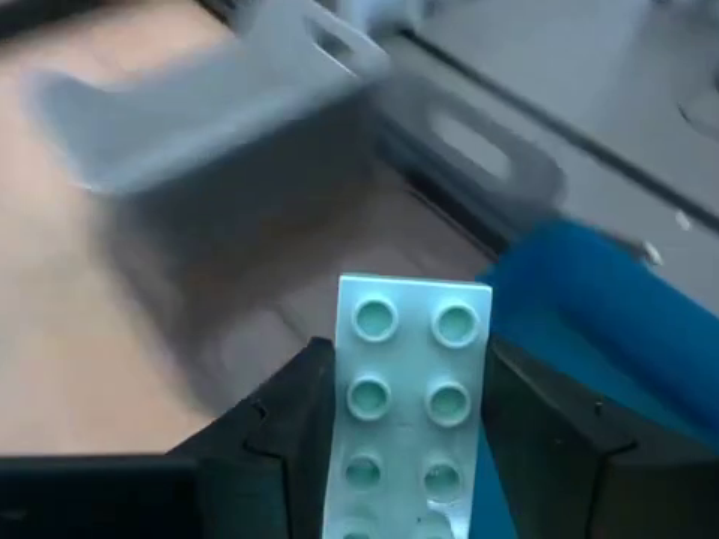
Measured in 3D, the distance from the spot at pixel (30, 42) to the pale blue-green studded block near (411, 393) is 56.7 cm.
From the lens, the pale blue-green studded block near (411, 393) is about 9.5 cm away.
The segment joining the spot at pixel (373, 190) and the spot at pixel (399, 409) has a length of 25.5 cm.
From where the picture was taken, the spot at pixel (689, 250) is about 132.6 cm away.
distance from the spot at pixel (229, 261) to the spot at pixel (207, 71) is roughly 15.5 cm
The distance between the lens and the spot at pixel (229, 261) is 30.7 cm.
The distance between the lens and the spot at pixel (700, 105) is 169.2 cm.
Given the spot at pixel (373, 190) and the spot at pixel (30, 42), the farther one from the lens is the spot at pixel (30, 42).
